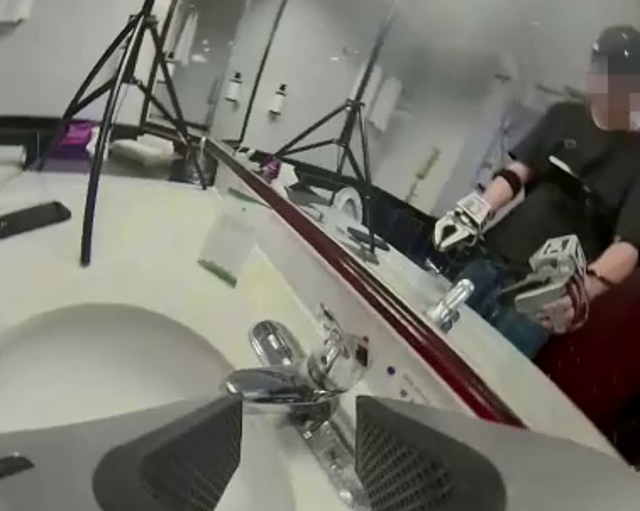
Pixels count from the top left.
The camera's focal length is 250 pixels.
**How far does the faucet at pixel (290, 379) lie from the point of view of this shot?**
~21.4 centimetres

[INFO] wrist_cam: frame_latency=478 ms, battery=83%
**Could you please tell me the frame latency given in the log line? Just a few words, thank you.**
478 ms

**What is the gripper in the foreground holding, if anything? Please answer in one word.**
Nothing

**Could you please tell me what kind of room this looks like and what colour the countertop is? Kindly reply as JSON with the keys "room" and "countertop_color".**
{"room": "bathroom", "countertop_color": "white"}

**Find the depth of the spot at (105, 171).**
~63.0 centimetres

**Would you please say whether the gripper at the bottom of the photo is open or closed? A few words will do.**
The gripper is open.

